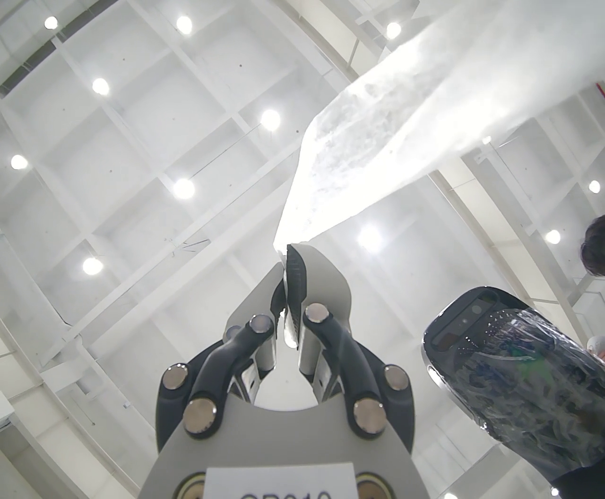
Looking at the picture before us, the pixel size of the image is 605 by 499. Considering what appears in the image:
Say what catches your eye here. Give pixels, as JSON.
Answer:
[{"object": "wrap", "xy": [401, 118]}]

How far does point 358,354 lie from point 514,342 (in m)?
0.311

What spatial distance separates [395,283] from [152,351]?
4269mm

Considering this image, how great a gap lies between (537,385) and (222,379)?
0.328m

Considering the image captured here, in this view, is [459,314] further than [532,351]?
Yes

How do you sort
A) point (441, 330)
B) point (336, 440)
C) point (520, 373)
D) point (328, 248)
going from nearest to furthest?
1. point (336, 440)
2. point (520, 373)
3. point (441, 330)
4. point (328, 248)

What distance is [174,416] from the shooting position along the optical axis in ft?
0.204

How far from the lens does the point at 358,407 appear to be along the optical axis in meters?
0.060

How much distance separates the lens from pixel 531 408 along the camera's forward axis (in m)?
0.213

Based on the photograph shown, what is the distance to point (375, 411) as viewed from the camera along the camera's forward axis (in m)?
0.059

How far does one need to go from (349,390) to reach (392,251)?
3980 millimetres

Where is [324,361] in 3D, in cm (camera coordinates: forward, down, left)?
(7.9, 3.8, -0.9)

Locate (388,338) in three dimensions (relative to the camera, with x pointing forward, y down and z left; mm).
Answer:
(3768, 1442, -1530)

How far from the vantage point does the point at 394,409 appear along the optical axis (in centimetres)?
6.5

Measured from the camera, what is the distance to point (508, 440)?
0.240 metres

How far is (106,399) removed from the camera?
3.680 meters

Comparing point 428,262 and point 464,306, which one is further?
point 428,262

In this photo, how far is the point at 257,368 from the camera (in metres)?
0.081
